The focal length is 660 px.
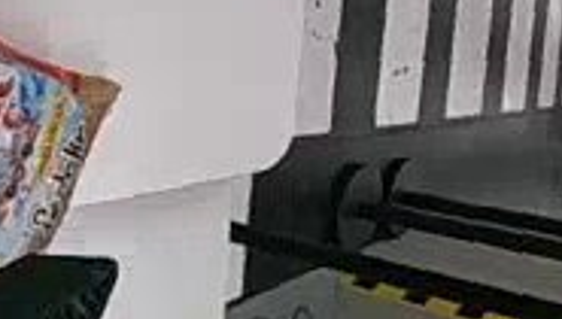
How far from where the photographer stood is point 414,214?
2.198m

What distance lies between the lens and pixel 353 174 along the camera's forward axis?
2283 millimetres

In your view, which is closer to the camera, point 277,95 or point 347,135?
point 277,95

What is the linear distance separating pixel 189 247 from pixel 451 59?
2.593 meters

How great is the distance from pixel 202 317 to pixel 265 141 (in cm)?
16.3

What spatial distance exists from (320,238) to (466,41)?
142.3 cm

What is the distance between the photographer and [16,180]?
1.069 feet

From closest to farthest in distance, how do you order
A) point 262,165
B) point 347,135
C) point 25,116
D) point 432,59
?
1. point 25,116
2. point 262,165
3. point 347,135
4. point 432,59

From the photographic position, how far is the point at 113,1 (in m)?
0.396

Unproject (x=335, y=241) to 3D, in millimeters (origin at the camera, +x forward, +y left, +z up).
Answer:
(2273, -190, -273)

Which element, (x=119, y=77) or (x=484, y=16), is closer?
(x=119, y=77)

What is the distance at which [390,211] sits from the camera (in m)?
2.269

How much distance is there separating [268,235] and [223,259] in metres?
0.982

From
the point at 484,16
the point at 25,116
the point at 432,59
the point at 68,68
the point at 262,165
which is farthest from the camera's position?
the point at 484,16

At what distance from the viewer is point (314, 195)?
84.48 inches

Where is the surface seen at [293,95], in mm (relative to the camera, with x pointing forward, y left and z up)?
(571, -11, 56)

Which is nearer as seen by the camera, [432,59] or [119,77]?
[119,77]

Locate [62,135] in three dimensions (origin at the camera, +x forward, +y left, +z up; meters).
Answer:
(0.341, 0.108, 0.013)

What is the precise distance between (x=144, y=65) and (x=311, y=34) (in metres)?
1.579

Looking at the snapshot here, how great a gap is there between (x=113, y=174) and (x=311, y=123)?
1.644 m

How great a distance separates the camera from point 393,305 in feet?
7.392

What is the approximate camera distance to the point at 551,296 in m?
2.151

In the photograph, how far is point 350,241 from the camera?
233.0 cm
